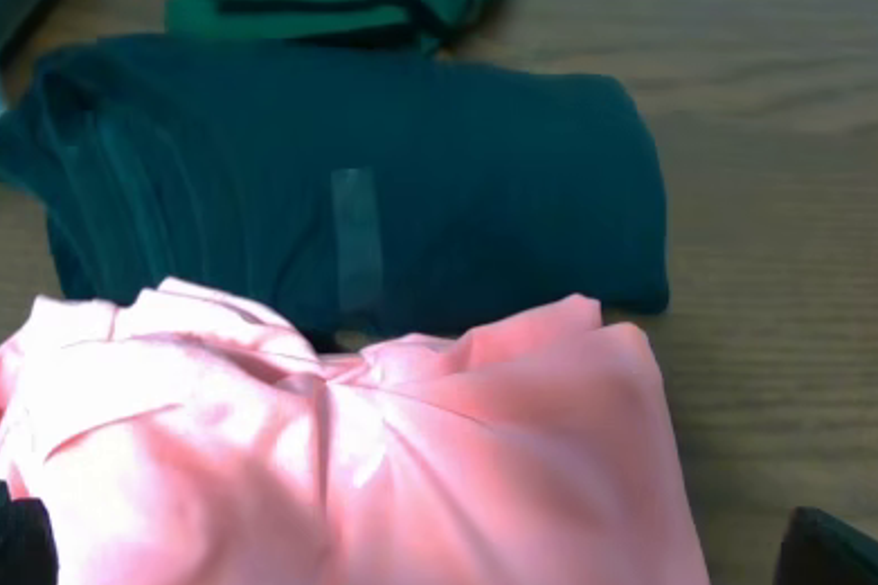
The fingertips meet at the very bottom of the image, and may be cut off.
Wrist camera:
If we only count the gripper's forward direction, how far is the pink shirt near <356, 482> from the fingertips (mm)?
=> 61 mm or so.
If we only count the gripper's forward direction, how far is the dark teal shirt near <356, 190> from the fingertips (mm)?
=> 142 mm or so.
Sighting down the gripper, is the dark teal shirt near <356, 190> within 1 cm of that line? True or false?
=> False
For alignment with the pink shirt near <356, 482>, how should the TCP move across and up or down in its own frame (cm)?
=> It's 1.3 cm to the left and 3.6 cm down.
